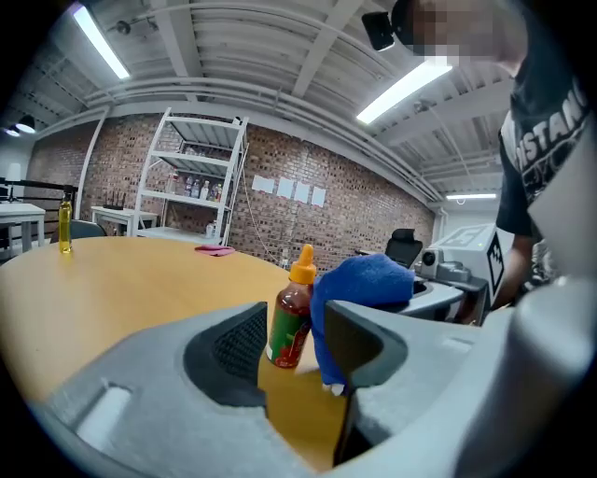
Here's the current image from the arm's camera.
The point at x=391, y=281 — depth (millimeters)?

98 mm.

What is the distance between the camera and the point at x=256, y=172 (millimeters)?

1865 mm.

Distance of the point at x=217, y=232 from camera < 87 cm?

No.

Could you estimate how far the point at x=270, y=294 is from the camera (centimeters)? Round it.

38 cm.

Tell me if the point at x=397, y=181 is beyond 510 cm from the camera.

No.

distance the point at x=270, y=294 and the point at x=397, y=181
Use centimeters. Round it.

363 cm.

